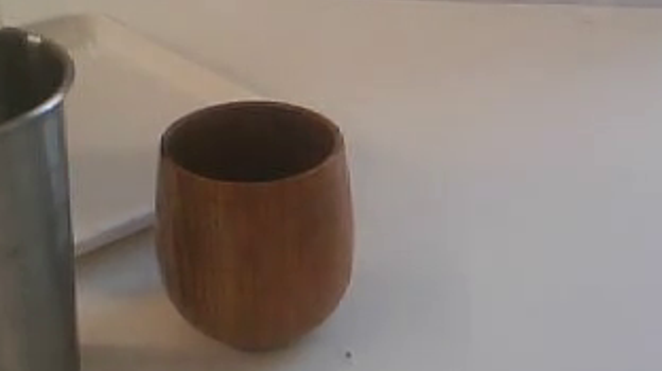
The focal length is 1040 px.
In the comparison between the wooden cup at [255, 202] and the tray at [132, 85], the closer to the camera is the wooden cup.
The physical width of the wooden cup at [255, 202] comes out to 6.9cm.
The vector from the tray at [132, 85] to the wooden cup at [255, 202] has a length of 28.2cm.
